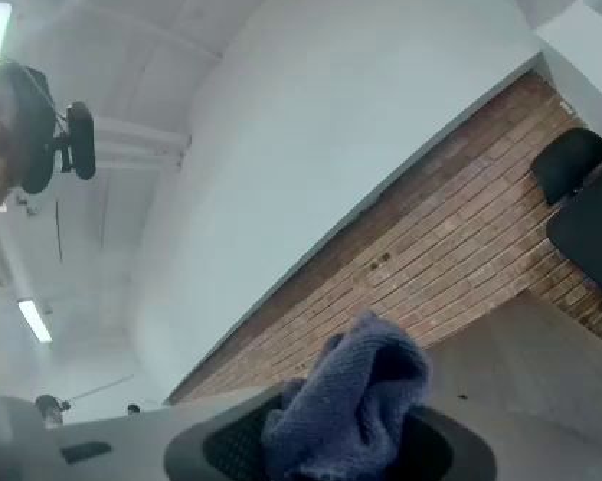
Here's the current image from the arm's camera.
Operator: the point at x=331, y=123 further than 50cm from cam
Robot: Yes.
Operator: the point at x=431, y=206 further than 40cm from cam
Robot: Yes.
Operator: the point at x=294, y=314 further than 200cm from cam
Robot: No.
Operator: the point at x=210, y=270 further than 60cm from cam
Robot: Yes.
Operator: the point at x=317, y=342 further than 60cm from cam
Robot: Yes.
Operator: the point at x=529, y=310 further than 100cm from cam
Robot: No.
